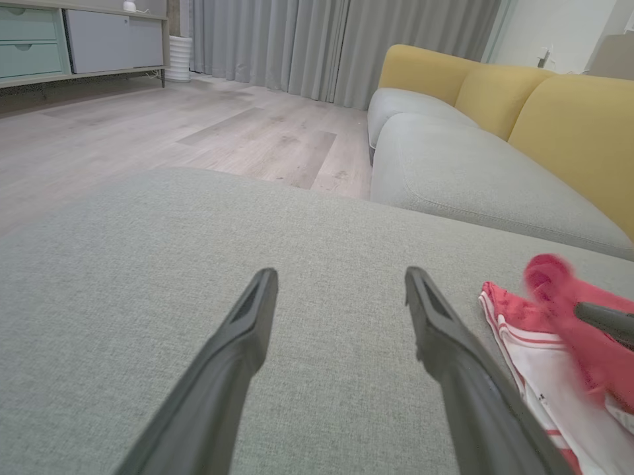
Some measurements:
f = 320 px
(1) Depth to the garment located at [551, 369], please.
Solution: 0.202 m
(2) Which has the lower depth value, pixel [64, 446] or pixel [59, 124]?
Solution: pixel [64, 446]
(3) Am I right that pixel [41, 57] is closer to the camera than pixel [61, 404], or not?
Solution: no
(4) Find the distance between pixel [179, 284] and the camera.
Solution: 0.268 m
